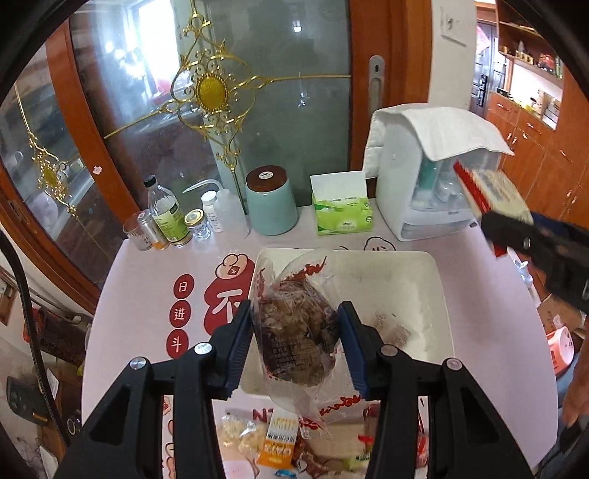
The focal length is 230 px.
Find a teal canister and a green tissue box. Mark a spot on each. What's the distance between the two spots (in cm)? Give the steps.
Teal canister: at (271, 203), depth ≈ 44.5 cm
Green tissue box: at (342, 210), depth ≈ 46.0 cm
Offset in the image plane ≈ 14.8 cm
Depth offset = 46.0 − 44.5 = 1.5 cm
Straight-line distance = √(offset in the image plane² + depth offset²) = √(14.8² + 1.5²) = 14.9 cm
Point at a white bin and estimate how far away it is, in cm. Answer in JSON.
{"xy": [440, 295], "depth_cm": 29.6}
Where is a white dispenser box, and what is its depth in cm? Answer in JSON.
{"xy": [423, 184], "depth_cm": 36.3}
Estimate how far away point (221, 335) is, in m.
0.085
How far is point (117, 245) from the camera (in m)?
0.660
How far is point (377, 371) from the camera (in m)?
0.068
